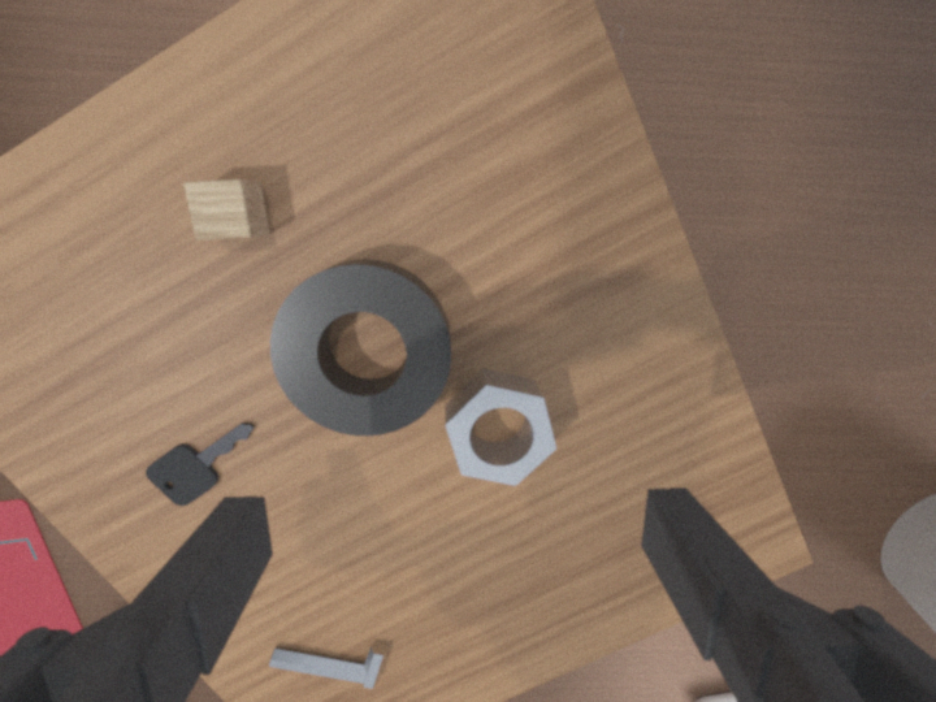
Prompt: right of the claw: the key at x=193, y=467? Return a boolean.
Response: False

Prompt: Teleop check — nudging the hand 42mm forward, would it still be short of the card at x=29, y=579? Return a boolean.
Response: True

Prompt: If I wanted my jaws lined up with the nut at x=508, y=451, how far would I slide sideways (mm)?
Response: Right: 21mm.

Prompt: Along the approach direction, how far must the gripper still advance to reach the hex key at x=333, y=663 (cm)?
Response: 6.6cm.

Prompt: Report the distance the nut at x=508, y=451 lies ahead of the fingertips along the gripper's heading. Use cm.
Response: 6.3cm.

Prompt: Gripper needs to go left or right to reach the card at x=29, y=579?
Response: Left.

